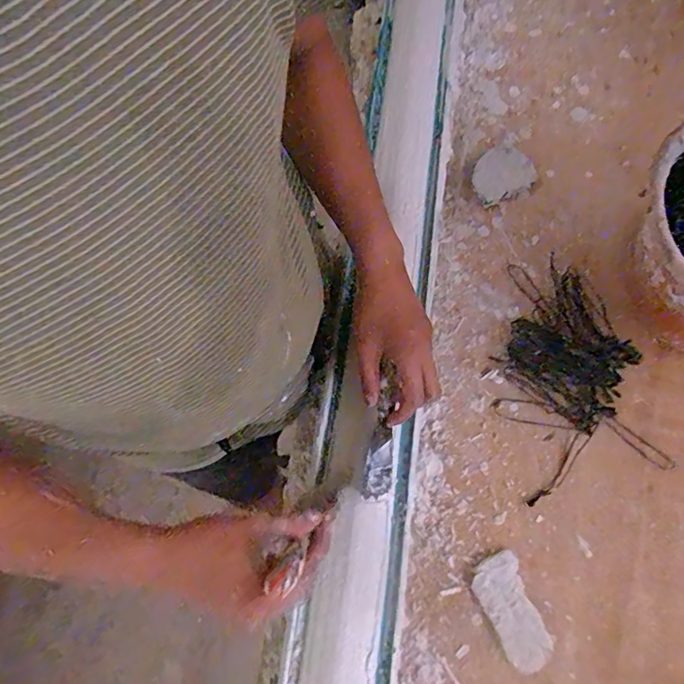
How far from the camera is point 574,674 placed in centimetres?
52.8

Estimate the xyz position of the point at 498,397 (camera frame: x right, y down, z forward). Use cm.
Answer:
(19.1, 6.6, 60.3)

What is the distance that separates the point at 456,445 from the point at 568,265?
0.901 ft

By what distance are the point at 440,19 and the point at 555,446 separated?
605 mm

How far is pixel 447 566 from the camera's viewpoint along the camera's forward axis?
0.566m

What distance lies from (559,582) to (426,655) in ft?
0.527

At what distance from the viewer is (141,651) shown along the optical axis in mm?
1371

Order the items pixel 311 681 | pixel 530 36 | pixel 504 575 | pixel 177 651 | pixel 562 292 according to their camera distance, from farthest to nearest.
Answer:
pixel 177 651 > pixel 530 36 > pixel 562 292 > pixel 504 575 > pixel 311 681

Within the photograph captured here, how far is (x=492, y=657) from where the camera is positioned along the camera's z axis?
0.540 metres

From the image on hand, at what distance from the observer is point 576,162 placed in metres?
0.667

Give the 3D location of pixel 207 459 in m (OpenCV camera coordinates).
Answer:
(-0.162, 0.141, 0.652)

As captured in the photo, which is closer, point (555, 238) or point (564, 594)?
point (564, 594)

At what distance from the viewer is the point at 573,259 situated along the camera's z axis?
2.063ft

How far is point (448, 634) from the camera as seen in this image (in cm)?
55.3

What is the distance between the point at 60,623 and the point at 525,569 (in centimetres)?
131.4

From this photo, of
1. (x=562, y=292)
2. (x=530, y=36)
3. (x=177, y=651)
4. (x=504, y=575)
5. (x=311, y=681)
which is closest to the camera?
(x=311, y=681)

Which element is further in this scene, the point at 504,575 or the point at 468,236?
the point at 468,236

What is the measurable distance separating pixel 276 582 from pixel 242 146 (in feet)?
0.999

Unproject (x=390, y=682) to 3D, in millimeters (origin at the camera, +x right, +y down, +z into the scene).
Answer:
(49, 320, 505)

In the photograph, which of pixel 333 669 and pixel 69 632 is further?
pixel 69 632

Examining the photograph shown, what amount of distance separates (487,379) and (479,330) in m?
0.063

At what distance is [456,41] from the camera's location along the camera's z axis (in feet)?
2.216

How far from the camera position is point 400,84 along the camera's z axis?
659 mm
